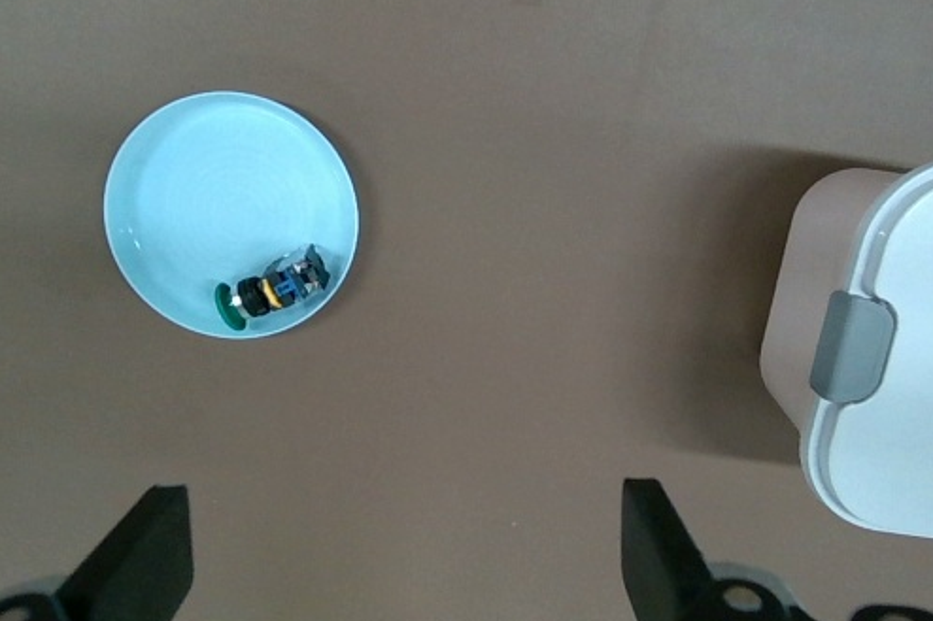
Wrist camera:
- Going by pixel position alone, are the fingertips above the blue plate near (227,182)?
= no
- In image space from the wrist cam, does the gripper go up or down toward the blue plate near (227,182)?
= up
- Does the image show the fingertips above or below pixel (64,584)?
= above
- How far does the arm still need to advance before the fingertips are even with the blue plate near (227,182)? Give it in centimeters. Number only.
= 38.7
